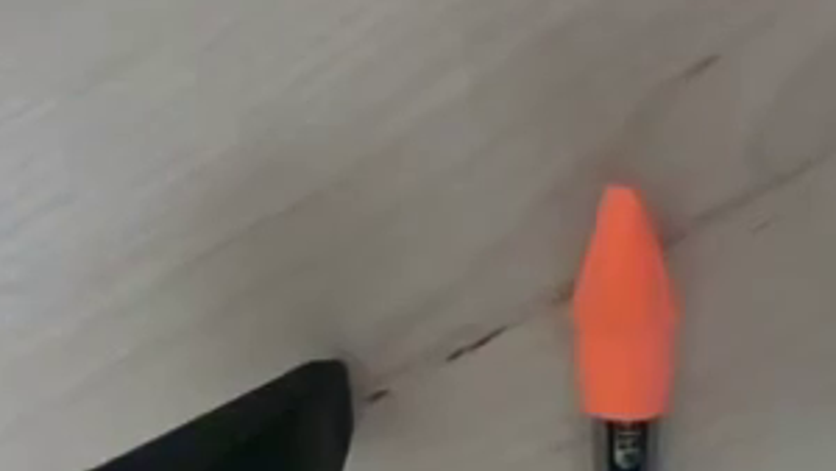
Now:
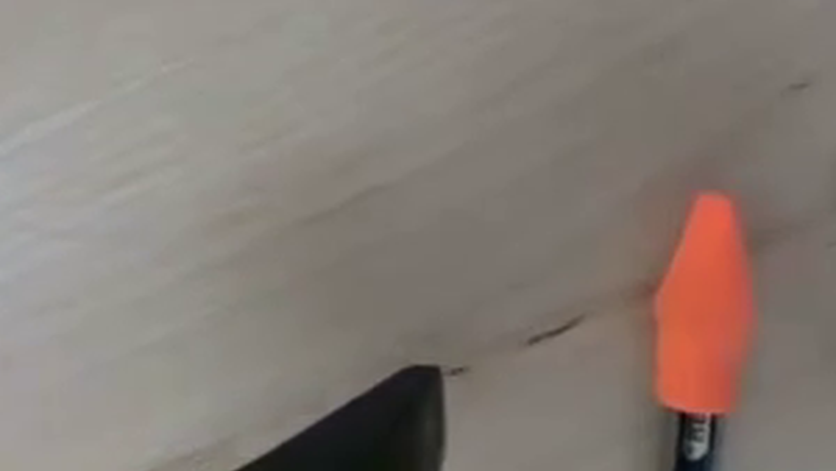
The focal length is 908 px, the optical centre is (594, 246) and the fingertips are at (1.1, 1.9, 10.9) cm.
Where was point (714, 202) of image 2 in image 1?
[620, 196]
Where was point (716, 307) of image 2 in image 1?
[634, 309]
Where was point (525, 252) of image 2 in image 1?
[435, 264]
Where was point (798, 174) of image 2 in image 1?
[714, 156]
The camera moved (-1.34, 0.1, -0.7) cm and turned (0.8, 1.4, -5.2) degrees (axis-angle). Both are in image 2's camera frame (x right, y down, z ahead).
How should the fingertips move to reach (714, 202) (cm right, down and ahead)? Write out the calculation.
Same point in image 1: (620, 196)
Lens distortion: small
Corrected for the turn = (620, 196) rotated by (-0.8, -1.4, 5.2) degrees = (602, 210)
Parallax in x = 602 - 714 = -112 px
Pixels from centre = 602 - 594 = 8 px
Depth = (focal length * move right - pixels from centre * move ahead) / parallax = (908 * (-1.34) - 8 * (-0.7)) / (-112) = (-1216.72 - (-5.6)) / (-112) = -1211.12 / (-112) = 10.8 cm
Right of the camera = (x - centre x) * depth / focal length = (714 - 594) * 10.8 / 908 = 1.4 cm
Down from the camera = (y - centre y) * depth / focal length = (202 - 246) * 10.8 / 908 = -0.5 cm
From the fingertips = (right, down, depth) - fingertips = (1.4, -0.5, 10.8) - (1.1, 1.9, 10.9) = (0.3, -2.4, -0.1) cm
Is that point where the fingertips would close? no
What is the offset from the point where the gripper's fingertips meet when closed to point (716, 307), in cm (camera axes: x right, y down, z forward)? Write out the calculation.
Same point in image 1: (634, 309)
Lens distortion: small
Corrected for the turn = (634, 309) rotated by (-0.8, -1.4, 5.2) degrees = (605, 324)
Parallax in x = 605 - 716 = -111 px
Pixels from centre = 605 - 594 = 11 px
Depth = (focal length * move right - pixels from centre * move ahead) / parallax = (908 * (-1.34) - 11 * (-0.7)) / (-111) = (-1216.72 - (-7.7)) / (-111) = -1209.02 / (-111) = 10.9 cm
Right of the camera = (x - centre x) * depth / focal length = (716 - 594) * 10.9 / 908 = 1.5 cm
Down from the camera = (y - centre y) * depth / focal length = (307 - 246) * 10.9 / 908 = 0.7 cm
From the fingertips = (right, down, depth) - fingertips = (1.5, 0.7, 10.9) - (1.1, 1.9, 10.9) = (0.4, -1.2, 0.0) cm
Is that point where the fingertips would close? maybe
